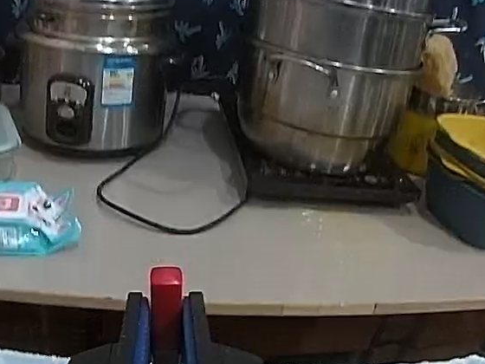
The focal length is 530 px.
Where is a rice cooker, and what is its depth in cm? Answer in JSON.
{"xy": [94, 74], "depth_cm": 75.3}
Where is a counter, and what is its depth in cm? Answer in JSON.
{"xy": [250, 247], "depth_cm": 65.8}
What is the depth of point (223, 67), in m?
1.100
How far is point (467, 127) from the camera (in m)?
0.775
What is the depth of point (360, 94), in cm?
69.2
